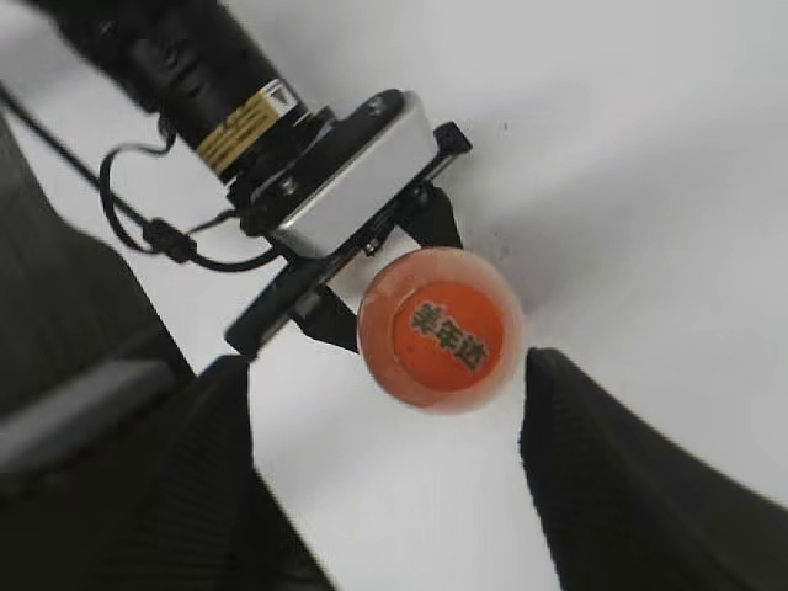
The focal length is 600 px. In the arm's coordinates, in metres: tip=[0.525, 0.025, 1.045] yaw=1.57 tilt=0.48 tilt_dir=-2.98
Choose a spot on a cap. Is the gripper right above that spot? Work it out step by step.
Cap: at (443, 325)
Where the gripper would land: (400, 374)
Error right in the picture ≈ 0.012 m
Error up in the picture ≈ 0.014 m
Picture right, in the arm's axes = (cos(yaw), sin(yaw)) = (cos(1.57), sin(1.57)) = (0.001, 1.000)
Picture up, in the arm's axes = (-sin(yaw), cos(yaw)) = (-1.000, 0.001)
Move = error right × picture right + error up × picture up = 0.012 × (0.001, 1.000) + 0.014 × (-1.000, 0.001) = (-0.014, 0.012) m
Target = tip + move = (0.525, 0.025) + (-0.014, 0.012) = (0.511, 0.037) m
Length of the move = √((-0.014)² + 0.012²) = 0.018 m
Lined up (within 0.02 m)? 0.018 < 0.02, so yes
